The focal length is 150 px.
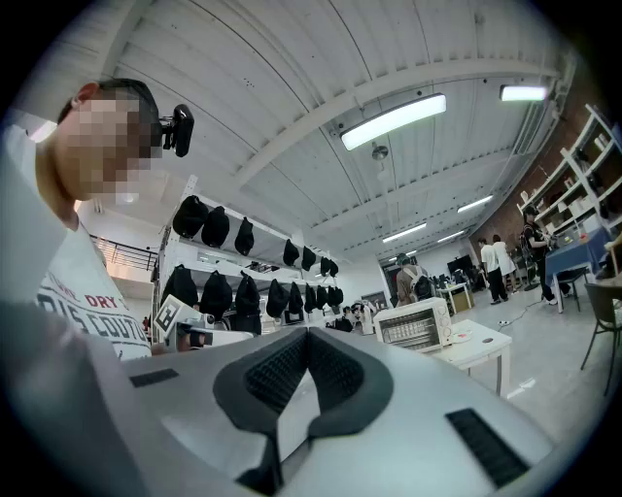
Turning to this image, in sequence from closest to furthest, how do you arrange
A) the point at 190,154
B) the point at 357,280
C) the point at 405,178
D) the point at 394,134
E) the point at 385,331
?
the point at 385,331, the point at 190,154, the point at 394,134, the point at 405,178, the point at 357,280

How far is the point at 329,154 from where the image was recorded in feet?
5.557

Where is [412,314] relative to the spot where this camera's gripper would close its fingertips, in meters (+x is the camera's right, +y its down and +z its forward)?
(0.581, 0.301, 0.588)

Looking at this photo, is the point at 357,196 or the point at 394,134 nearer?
the point at 394,134

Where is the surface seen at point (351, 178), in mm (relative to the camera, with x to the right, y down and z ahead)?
(634, -1170, 2111)

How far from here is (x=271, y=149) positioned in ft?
4.493

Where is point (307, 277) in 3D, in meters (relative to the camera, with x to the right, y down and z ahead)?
(-0.058, 0.433, 2.542)

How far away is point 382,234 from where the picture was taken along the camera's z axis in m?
4.226

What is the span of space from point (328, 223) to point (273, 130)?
81.57 inches

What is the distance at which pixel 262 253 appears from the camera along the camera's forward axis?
5.342ft

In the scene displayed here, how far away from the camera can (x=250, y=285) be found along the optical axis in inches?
32.12

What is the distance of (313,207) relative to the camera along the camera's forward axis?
2651 mm

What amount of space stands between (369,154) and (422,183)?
53.42 inches

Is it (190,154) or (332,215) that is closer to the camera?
(190,154)

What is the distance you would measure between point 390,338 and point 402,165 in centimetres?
246.8

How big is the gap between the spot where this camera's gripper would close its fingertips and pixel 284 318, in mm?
1546

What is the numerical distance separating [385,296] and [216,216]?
5210 millimetres

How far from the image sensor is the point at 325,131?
137.9cm

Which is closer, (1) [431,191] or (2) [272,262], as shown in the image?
(2) [272,262]

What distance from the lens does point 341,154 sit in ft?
5.591

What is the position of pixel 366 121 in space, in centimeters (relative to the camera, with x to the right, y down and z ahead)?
(50.9, -119.3, 102.3)

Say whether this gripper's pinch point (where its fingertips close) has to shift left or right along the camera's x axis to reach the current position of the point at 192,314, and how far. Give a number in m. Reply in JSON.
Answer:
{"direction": "left", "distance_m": 0.206}

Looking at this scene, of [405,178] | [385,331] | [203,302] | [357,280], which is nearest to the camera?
[203,302]

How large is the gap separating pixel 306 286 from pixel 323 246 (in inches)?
95.70

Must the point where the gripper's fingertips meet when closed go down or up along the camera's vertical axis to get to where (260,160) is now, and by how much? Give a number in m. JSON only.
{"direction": "up", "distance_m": 1.090}

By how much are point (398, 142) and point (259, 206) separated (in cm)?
223.3

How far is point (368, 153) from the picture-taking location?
67.68 inches
